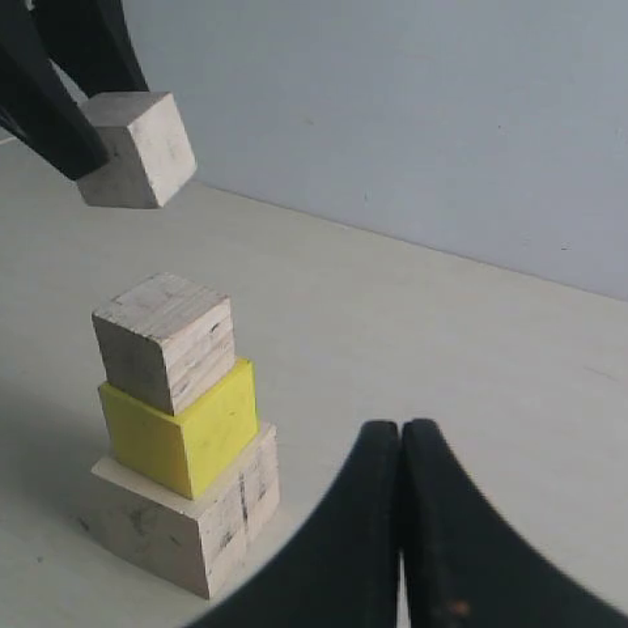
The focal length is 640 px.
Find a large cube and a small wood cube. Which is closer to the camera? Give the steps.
Large cube: at (186, 542), depth ~ 37.9 cm
Small wood cube: at (165, 334), depth ~ 32.2 cm
Compare the depths: 32.2 < 37.9
Closer to the camera: small wood cube
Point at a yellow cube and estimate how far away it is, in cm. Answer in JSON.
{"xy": [182, 450], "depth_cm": 34.9}
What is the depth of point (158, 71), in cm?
82.3
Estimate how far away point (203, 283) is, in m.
0.689
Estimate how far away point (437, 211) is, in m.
0.757
